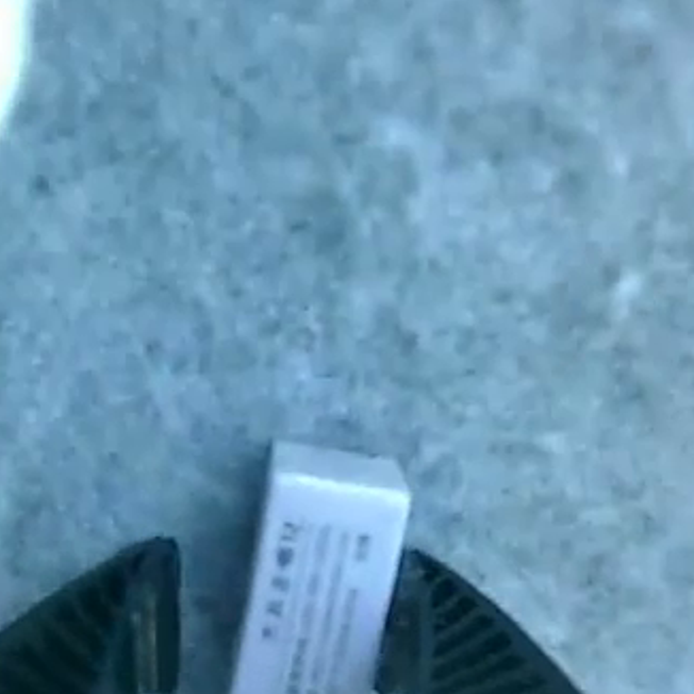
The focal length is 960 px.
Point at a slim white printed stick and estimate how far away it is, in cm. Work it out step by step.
Pixel: (320, 554)
Opposite edges: (234, 665), (374, 692)
Apparent span = √((374 - 234)² + (692 - 665)²) = 143 px
True span ≈ 1.6 cm
Distance = focal length · true span / apparent span = 960 · 1.6 / 143 = 10.7 cm
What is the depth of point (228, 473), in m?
0.119
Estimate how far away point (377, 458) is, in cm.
11.7
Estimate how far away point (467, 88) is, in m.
0.111
